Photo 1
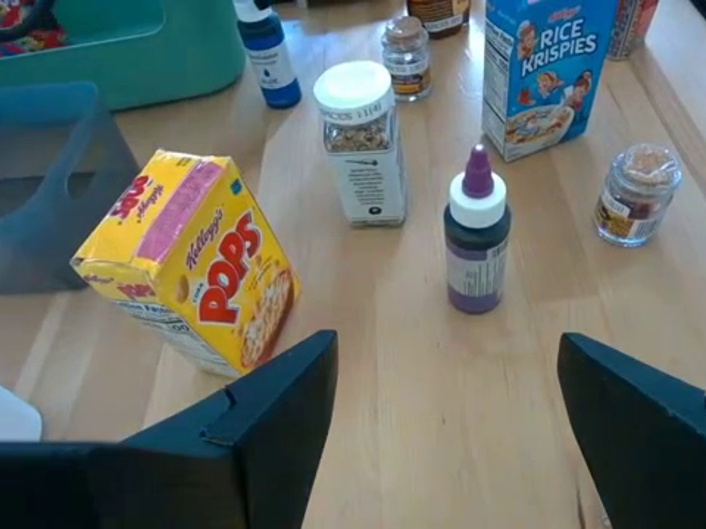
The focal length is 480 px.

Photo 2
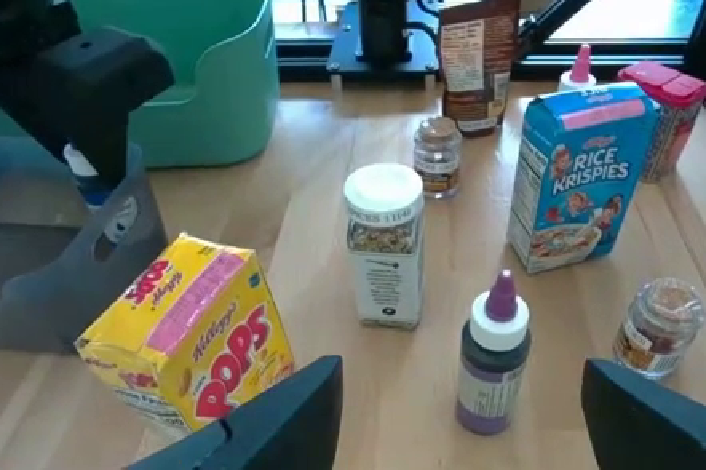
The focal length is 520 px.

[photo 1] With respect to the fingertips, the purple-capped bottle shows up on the right side of the frame.
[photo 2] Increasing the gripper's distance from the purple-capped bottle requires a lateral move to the left.
